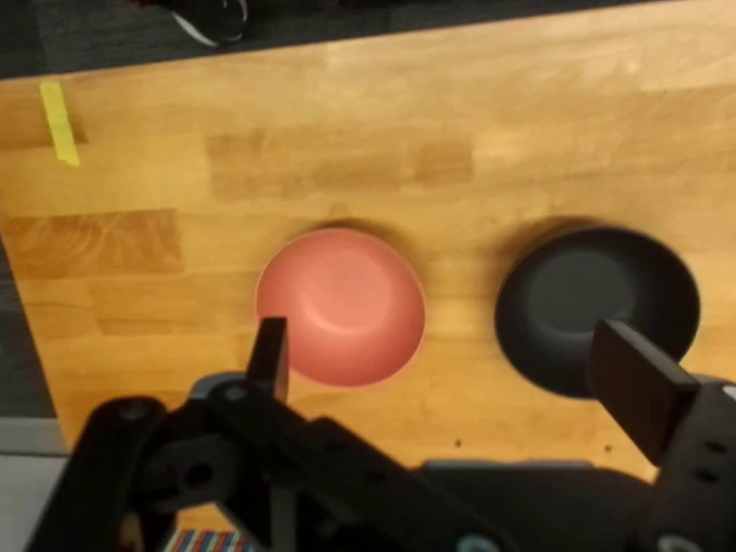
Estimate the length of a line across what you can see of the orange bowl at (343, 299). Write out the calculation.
Actual size ≈ 18.1 cm
Edge pixels: (299, 236), (388, 377)
Size in pixels = √((388 - 299)² + (377 - 236)²) = 167 px
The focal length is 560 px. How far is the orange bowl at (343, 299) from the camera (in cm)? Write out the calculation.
Distance from the camera = focal length · actual size / size in pixels = 560 · 18.1 / 167 = 60.7 cm
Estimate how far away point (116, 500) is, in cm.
8.5
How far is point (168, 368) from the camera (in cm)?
70.4
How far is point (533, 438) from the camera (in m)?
0.635
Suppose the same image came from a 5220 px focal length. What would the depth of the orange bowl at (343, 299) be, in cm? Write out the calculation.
Distance from the camera = focal length · actual size / size in pixels = 5220 · 18.1 / 167 = 565.8 cm
